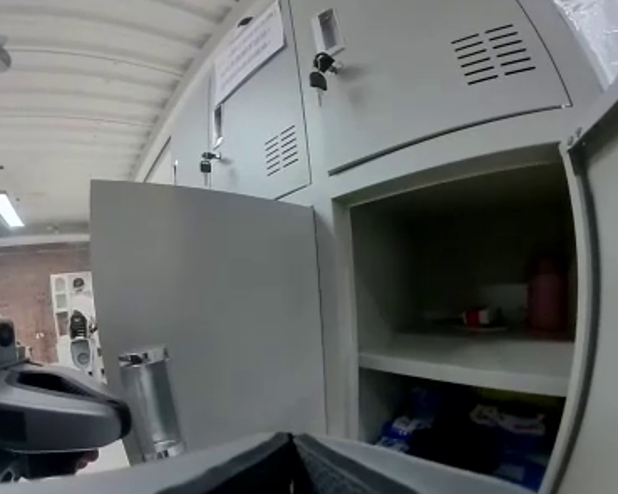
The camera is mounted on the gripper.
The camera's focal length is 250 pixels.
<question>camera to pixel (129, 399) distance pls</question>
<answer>15.7 centimeters.</answer>
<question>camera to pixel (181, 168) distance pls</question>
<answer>68.4 centimeters.</answer>
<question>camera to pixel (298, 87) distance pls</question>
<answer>37.2 centimeters.</answer>
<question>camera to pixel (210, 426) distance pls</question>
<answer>19.9 centimeters.</answer>
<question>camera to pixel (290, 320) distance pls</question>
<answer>29.5 centimeters.</answer>
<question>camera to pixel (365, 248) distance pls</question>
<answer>41.4 centimeters.</answer>
